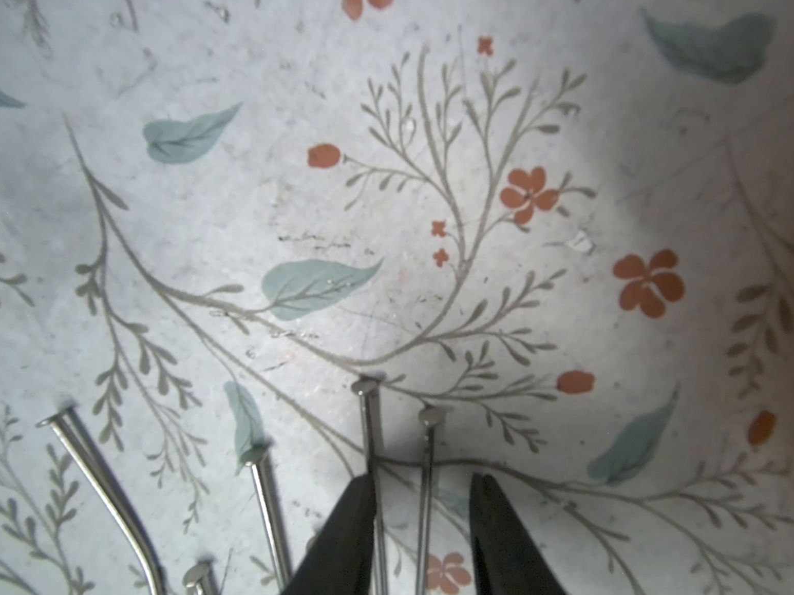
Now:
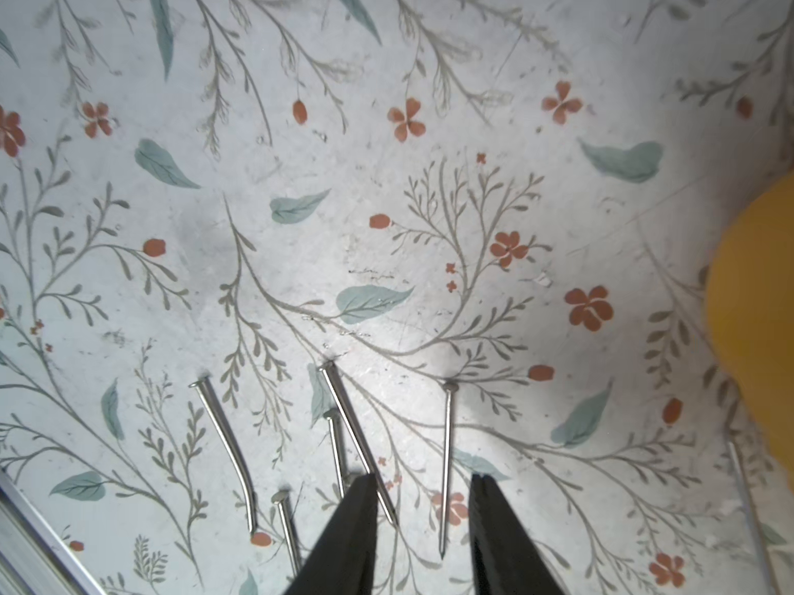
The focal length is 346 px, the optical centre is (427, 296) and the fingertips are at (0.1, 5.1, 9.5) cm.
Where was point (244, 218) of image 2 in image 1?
[103, 157]
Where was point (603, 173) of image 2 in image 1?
[679, 68]
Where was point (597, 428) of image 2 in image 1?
[654, 456]
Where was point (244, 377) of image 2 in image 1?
[129, 406]
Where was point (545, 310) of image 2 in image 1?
[584, 289]
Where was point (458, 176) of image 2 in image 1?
[448, 78]
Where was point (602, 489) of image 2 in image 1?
[657, 538]
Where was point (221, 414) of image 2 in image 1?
[100, 460]
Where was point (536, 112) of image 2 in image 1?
out of view
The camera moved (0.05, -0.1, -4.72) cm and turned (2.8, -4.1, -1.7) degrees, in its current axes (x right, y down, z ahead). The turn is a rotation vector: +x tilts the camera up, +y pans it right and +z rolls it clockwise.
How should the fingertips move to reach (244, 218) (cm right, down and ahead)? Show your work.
Match in image 1: (103, 157)
Lens distortion: small
Corrected for the turn = (103, 157) rotated by (-2.8, 4.1, 1.7) degrees = (155, 175)
Shift in x = 155 − 244 = -89 px
Pixels from centre = 155 − 427 = -272 px
Depth = (focal length × move right − pixels from centre × move ahead) ÷ shift = (346 × 0.05 − (-272) × (-4.72)) ÷ (-89) = (17.3 − 1283.84) ÷ (-89) = -1266.54 ÷ (-89) = 14.2 cm
Right of the camera ≈ -7.5 cm
Down from the camera ≈ -3.0 cm
Offset = (right, down, depth) − fingertips = (-7.5, -3.0, 14.2) − (0.1, 5.1, 9.5) = (-7.6, -8.1, 4.7) cm
Between the fingers? no
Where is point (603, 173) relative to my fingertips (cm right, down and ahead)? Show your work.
Match in image 1: (679, 68)
Lens distortion: small
Corrected for the turn = (679, 68) rotated by (-2.8, 4.1, 1.7) degrees = (717, 87)
Shift in x = 717 − 603 = 114 px
Pixels from centre = 717 − 427 = 290 px
Depth = (focal length × move right − pixels from centre × move ahead) ÷ shift = (346 × 0.05 − 290 × (-4.72)) ÷ 114 = (17.3 − (-1368.8)) ÷ 114 = 1386.1 ÷ 114 = 12.2 cm
Right of the camera ≈ 6.2 cm
Down from the camera ≈ -4.1 cm
Offset = (right, down, depth) − fingertips = (6.2, -4.1, 12.2) − (0.1, 5.1, 9.5) = (6.1, -9.2, 2.7) cm
Between the fingers? no
